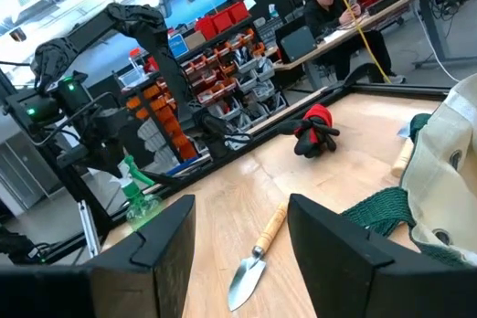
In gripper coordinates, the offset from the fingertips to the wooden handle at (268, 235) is 2.5 inches to the right, 7.2 inches down and 9.3 inches forward.
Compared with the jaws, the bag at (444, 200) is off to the right.
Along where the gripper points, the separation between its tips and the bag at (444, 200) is 1.8 inches.
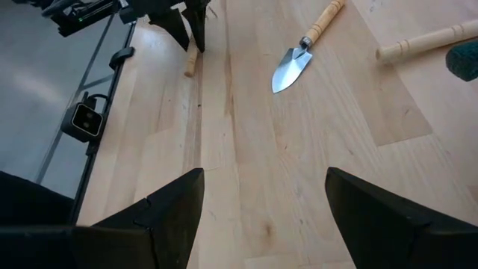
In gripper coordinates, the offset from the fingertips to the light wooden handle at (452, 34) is 7.9 inches to the right, 2.6 inches up and 6.5 inches forward.
